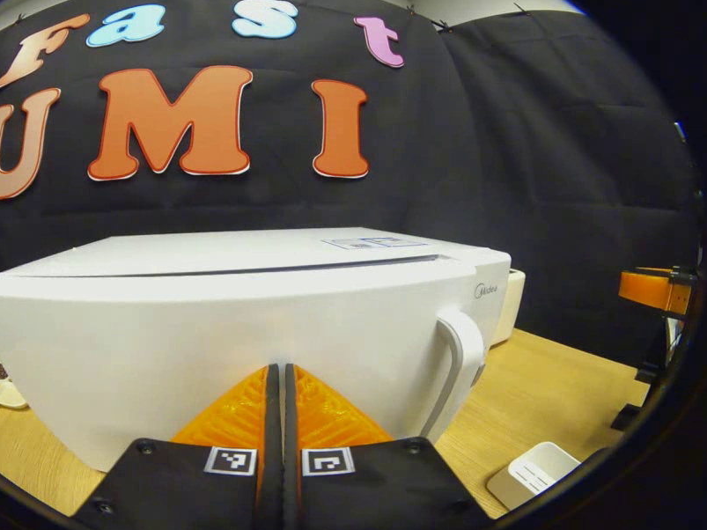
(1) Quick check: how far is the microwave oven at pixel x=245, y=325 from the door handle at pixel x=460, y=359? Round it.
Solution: Best guess: 5in.
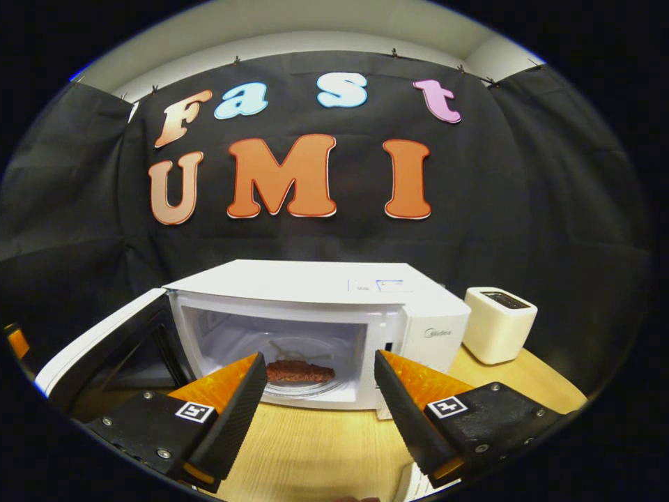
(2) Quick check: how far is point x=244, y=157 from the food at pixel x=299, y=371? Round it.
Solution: Best guess: 28in.
